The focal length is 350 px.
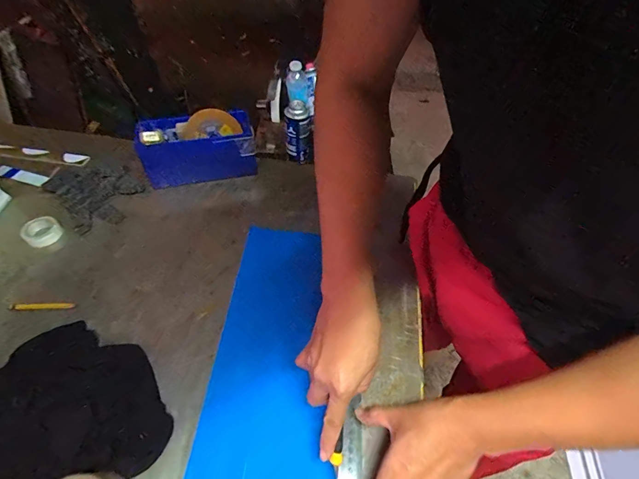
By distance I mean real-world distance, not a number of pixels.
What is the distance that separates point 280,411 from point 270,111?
0.828 meters

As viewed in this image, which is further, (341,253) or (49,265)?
(49,265)

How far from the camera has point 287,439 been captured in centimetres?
44.3

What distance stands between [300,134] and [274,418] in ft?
2.304

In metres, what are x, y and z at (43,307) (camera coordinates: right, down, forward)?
(-0.410, 0.102, 0.516)

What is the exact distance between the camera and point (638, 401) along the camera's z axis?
0.820 ft

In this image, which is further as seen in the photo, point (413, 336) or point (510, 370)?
point (413, 336)

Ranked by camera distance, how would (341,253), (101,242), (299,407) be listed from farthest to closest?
(101,242), (299,407), (341,253)

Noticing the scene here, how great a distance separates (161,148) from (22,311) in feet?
1.061

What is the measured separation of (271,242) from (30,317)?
369 mm

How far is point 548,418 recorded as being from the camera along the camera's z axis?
28.5 centimetres

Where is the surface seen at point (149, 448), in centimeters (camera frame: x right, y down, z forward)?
(-20.3, 25.0, 41.5)

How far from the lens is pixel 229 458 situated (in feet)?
1.384

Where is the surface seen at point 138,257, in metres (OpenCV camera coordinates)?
(-0.305, 0.030, 0.584)

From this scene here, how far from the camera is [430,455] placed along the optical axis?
1.139 feet

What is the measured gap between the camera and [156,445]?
1.372 feet

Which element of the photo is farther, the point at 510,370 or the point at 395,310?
the point at 395,310

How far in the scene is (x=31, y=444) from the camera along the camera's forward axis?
393 millimetres

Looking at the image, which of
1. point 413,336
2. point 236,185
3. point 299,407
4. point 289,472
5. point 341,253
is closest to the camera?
point 341,253

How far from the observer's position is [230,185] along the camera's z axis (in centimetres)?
69.9

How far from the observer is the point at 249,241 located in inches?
23.40

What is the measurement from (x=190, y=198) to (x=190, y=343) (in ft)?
0.968

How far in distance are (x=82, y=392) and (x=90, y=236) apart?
0.910 feet
